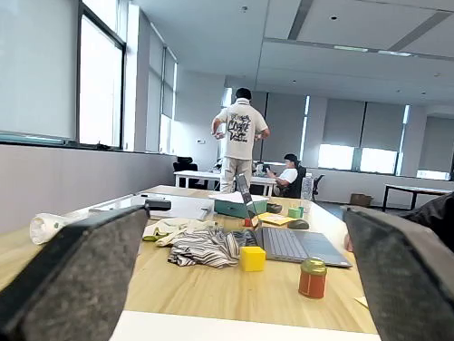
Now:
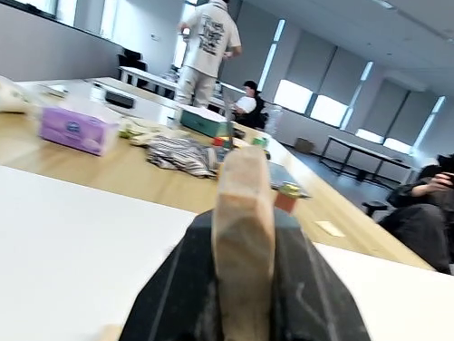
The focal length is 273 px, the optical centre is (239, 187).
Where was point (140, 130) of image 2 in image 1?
[168, 230]
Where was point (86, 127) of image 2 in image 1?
hidden
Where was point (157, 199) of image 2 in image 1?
[162, 306]
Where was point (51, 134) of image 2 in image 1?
hidden
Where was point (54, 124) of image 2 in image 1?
hidden
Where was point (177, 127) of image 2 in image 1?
[210, 217]
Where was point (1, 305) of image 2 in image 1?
out of view
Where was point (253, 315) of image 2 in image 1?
out of view
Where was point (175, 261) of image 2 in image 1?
on the gripper
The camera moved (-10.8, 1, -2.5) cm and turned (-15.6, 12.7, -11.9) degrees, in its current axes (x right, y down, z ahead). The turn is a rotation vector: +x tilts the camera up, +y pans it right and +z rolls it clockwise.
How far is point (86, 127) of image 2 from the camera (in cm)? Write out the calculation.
Match in image 1: hidden, so can't triangulate
Depth: about 54.0 cm
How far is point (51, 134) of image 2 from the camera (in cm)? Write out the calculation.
Match in image 1: hidden, so can't triangulate
Depth: about 52.7 cm
